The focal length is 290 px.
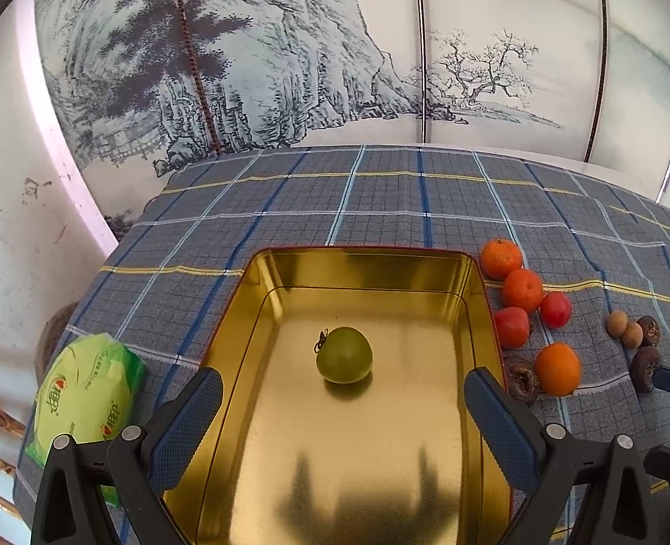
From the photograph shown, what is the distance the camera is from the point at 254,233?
0.337 m

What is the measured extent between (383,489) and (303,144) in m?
0.663

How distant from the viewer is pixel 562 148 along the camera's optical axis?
1.766 ft

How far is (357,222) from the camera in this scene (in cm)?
32.7

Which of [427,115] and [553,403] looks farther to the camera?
[427,115]

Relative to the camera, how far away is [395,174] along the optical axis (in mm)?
408

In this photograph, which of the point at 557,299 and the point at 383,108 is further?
the point at 383,108

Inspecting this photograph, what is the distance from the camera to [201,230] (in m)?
0.361

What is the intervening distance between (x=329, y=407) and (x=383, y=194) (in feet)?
0.907

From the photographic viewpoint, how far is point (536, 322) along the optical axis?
0.204 metres

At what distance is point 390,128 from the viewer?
605 millimetres

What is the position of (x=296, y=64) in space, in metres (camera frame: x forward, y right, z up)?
(0.495, -0.083, 0.438)

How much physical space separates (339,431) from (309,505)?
54 mm

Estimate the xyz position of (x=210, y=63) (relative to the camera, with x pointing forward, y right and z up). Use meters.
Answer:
(0.469, -0.272, 0.454)

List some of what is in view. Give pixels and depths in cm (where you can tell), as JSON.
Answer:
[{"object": "green packet", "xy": [87, 400]}, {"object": "green tomato", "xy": [344, 354], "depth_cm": 17.5}, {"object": "open red toffee tin", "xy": [480, 291], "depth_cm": 18.0}, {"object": "dark water chestnut", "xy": [520, 378]}, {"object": "plaid tablecloth", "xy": [346, 201], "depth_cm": 36.3}]

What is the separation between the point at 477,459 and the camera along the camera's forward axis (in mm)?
135

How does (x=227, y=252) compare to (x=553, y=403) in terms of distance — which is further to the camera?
(x=227, y=252)

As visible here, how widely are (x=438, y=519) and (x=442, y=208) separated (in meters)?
0.319
